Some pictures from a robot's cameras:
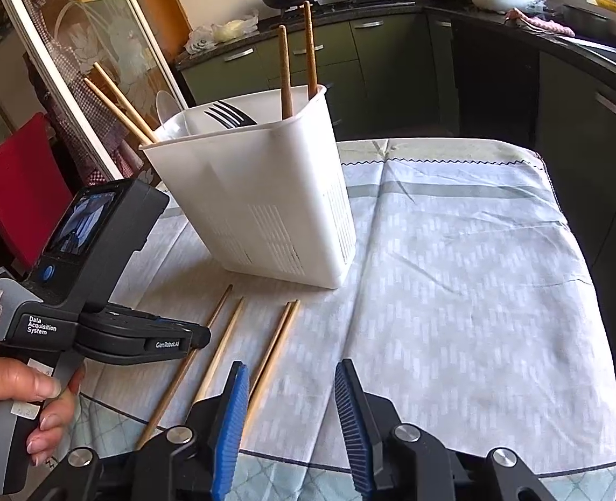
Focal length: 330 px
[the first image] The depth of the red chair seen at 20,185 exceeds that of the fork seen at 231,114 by 51.2 cm.
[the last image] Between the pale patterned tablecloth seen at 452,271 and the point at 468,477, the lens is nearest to the point at 468,477.
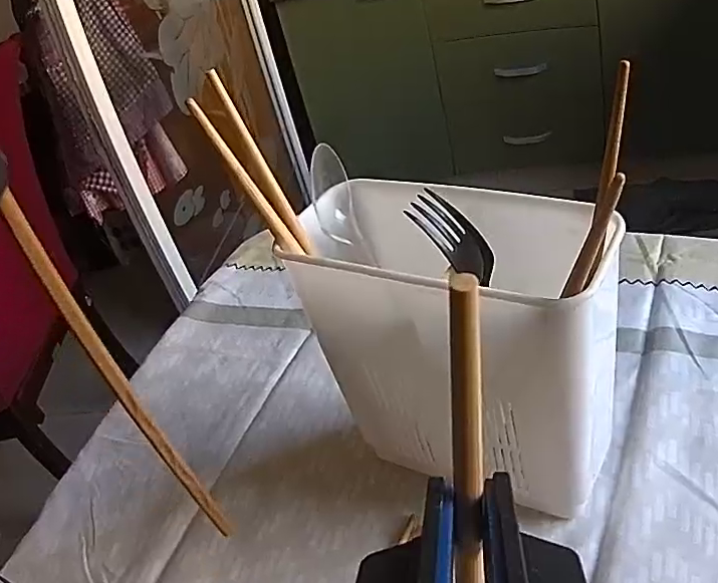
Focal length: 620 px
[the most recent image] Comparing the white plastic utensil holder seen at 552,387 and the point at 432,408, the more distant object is the point at 432,408.
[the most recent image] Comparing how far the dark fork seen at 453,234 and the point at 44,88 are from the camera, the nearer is the dark fork seen at 453,234.
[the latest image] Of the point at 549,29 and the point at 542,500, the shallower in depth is the point at 542,500.
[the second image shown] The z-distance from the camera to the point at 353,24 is 162.4 cm.
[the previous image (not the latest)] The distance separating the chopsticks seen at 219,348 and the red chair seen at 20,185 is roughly 102.7 cm.
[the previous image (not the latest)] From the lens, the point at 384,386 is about 21.3 cm away.
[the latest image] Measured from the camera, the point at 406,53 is 166.5 cm away.
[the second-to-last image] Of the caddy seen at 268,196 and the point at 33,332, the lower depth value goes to the point at 33,332.
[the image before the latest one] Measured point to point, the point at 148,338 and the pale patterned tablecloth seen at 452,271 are 23.8 cm apart.
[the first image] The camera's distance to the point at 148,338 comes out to 16.1 cm.
